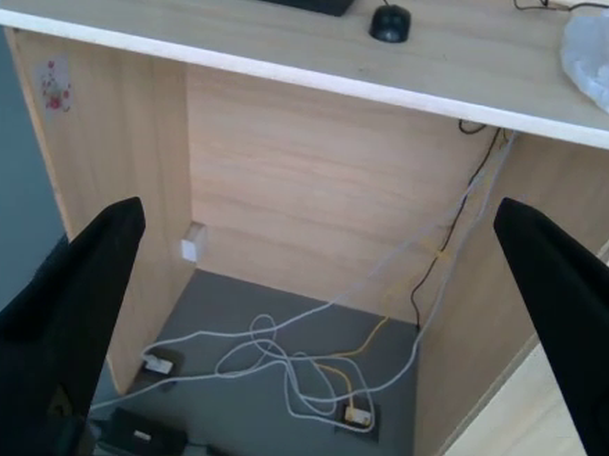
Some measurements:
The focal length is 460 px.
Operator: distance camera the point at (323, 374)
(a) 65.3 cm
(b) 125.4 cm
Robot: b
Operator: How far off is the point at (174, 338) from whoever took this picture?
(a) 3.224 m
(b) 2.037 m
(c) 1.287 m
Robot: c
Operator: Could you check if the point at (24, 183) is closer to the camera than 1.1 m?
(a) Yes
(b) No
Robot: b
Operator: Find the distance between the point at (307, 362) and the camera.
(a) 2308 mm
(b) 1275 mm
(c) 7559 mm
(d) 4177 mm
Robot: b
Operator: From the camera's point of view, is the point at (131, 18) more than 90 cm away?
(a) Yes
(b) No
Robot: b
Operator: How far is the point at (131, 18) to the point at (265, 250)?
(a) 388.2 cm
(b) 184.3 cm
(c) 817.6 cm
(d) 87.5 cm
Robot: d
